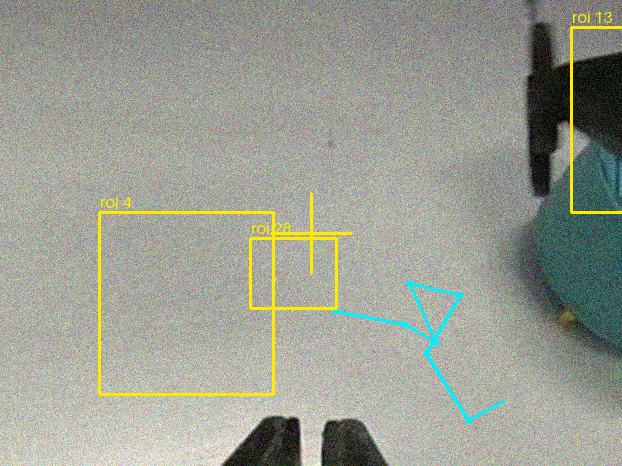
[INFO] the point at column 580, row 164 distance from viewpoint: 0.582 meters
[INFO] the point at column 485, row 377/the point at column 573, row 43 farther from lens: the point at column 573, row 43
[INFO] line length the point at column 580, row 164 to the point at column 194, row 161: 0.239 meters
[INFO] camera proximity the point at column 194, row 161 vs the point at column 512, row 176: the point at column 194, row 161
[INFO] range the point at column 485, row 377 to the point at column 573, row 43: 0.399 meters
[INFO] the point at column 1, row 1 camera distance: 0.582 meters
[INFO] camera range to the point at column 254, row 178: 0.572 meters
